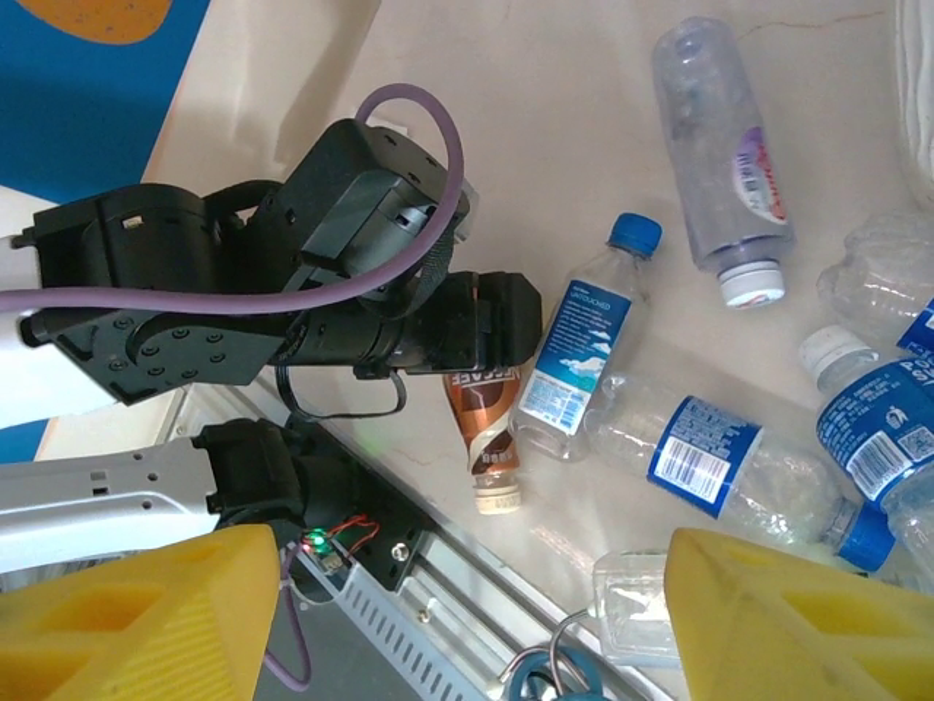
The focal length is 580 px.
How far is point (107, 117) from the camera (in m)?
0.536
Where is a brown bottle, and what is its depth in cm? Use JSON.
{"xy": [482, 397], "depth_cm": 39.0}
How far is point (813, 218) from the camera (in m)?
0.338
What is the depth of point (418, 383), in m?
0.490
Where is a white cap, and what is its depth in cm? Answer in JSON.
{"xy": [750, 285], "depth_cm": 31.6}
